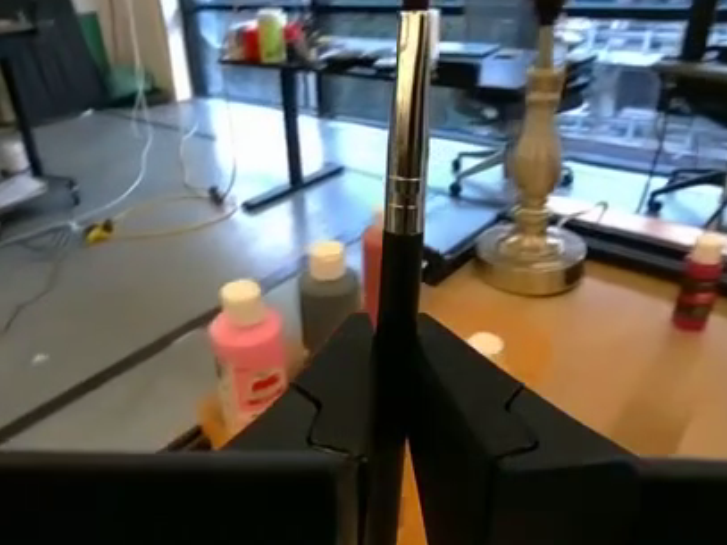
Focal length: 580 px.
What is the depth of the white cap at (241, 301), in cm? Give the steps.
Physical size ≈ 3.0 cm
Edge pixels: (237, 282), (248, 325)
Size in pixels = √((248 - 237)² + (325 - 282)²) = 44 px
Depth = focal length · physical size / size in pixels = 580 · 3.0 / 44 = 39.5 cm
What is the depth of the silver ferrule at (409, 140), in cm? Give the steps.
Physical size ≈ 3.5 cm
Edge pixels: (402, 233), (419, 11)
Size in pixels = √((419 - 402)² + (233 - 11)²) = 223 px
Depth = focal length · physical size / size in pixels = 580 · 3.5 / 223 = 9.1 cm
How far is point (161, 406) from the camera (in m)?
1.746
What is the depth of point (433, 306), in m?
0.662
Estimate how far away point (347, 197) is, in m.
3.134
